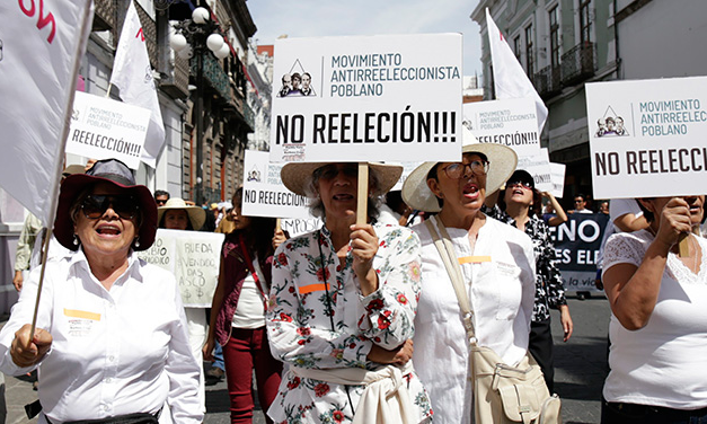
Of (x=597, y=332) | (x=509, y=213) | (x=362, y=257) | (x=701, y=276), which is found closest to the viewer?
(x=362, y=257)

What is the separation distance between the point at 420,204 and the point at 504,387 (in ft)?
3.05

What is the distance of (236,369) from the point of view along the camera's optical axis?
4.57 meters

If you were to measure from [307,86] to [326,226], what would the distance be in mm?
533

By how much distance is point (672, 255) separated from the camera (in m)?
2.82

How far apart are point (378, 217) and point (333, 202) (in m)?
0.23

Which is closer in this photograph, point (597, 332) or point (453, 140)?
point (453, 140)

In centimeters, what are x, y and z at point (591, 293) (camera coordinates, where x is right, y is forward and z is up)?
(451, 1371, -156)

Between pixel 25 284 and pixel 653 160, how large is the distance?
2387mm

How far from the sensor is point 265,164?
5197 millimetres

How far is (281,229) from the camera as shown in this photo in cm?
493

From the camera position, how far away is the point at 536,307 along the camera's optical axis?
16.1ft

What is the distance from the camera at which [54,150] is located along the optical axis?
197cm

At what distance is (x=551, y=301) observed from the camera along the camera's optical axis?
5291 millimetres

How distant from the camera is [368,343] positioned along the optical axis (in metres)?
2.42

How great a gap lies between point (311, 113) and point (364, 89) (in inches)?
8.5

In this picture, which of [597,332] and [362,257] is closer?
[362,257]

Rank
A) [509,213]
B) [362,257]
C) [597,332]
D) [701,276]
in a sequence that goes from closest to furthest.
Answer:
[362,257] → [701,276] → [509,213] → [597,332]

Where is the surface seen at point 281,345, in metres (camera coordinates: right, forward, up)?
(-0.25, 2.47, -0.47)

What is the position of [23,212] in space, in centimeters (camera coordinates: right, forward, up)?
(-530, 1113, -1)

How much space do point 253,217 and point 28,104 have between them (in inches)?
112

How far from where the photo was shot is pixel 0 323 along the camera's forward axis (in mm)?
9406

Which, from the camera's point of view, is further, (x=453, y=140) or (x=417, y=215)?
(x=417, y=215)
